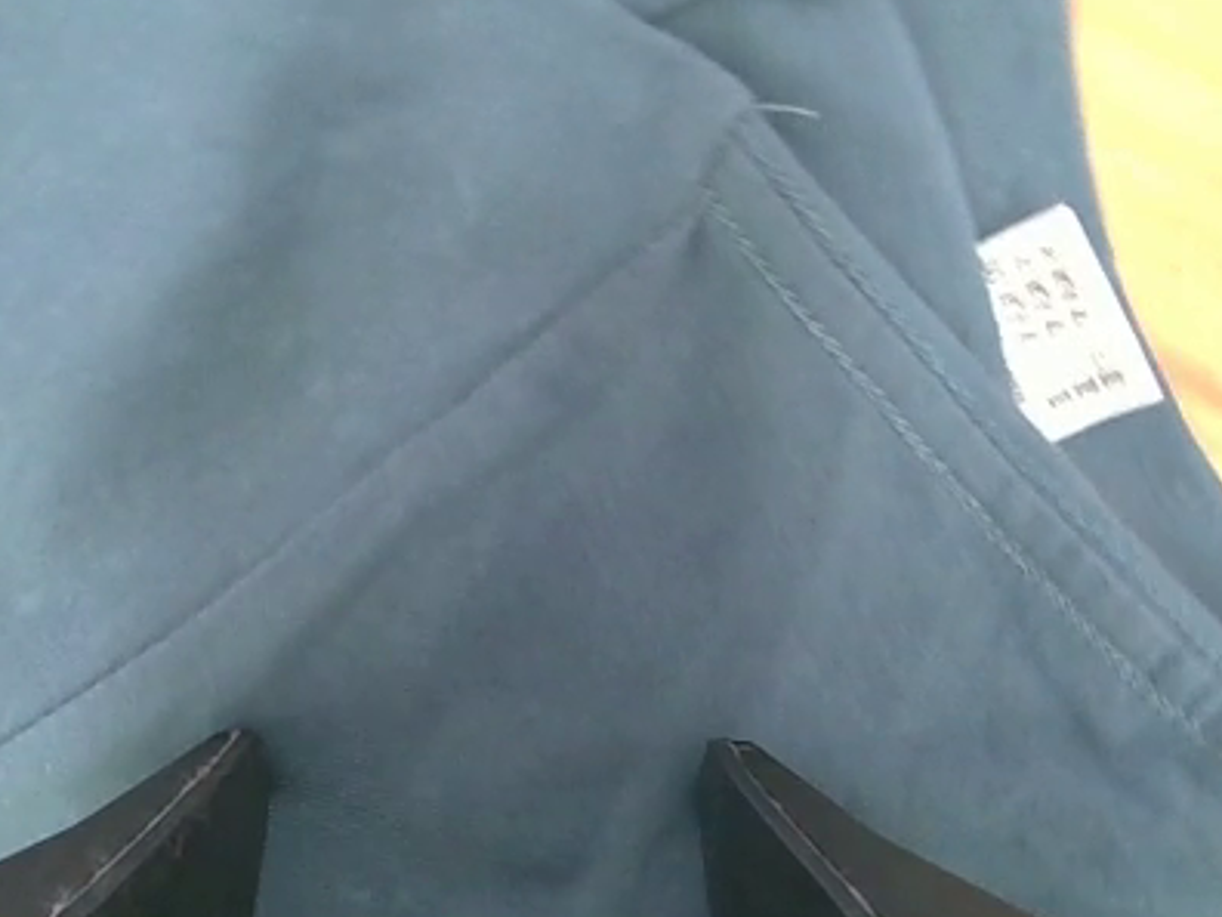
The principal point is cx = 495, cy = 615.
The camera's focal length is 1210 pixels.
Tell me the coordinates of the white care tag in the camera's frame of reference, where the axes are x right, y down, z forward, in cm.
[7.3, -3.0, 15.0]
